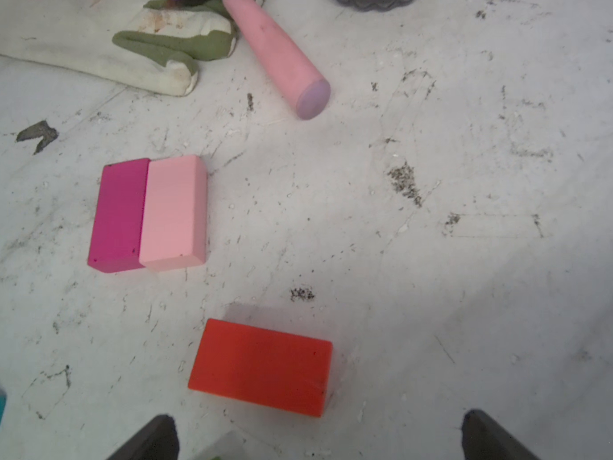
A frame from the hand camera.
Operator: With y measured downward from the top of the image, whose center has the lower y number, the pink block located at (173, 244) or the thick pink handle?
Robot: the thick pink handle
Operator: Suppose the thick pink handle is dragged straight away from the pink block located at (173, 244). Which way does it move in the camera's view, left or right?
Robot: right
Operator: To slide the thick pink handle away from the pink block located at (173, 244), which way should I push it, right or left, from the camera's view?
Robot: right
